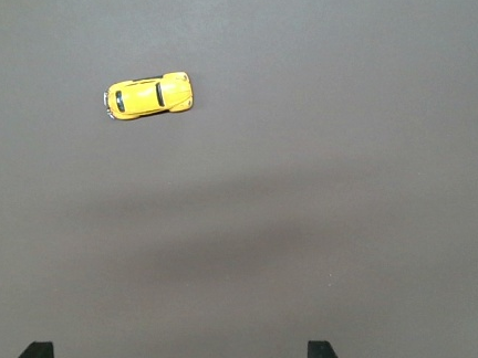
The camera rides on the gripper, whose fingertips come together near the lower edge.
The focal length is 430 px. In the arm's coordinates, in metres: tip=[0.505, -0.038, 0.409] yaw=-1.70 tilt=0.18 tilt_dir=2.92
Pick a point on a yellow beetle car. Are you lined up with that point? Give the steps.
Yellow beetle car: at (147, 95)
Going straight down, the gripper lands at: (205, 151)
Gap right in the image ≈ -0.068 m
Gap up in the image ≈ 0.075 m
Image right, in the arm's axes = (cos(yaw), sin(yaw)) = (cos(-1.70), sin(-1.70)) = (-0.129, -0.992)
Image up, in the arm's axes = (-sin(yaw), cos(yaw)) = (0.992, -0.129)
Move = gap right × image right + gap up × image up = -0.068 × (-0.129, -0.992) + 0.075 × (0.992, -0.129) = (0.083, 0.058) m
Goal = tip + move = (0.505, -0.038) + (0.083, 0.058) = (0.588, 0.020) m
Length of the move = √(0.083² + 0.058²) = 0.101 m
Lined up (within 0.02 m)? 0.101 ≥ 0.02, so no
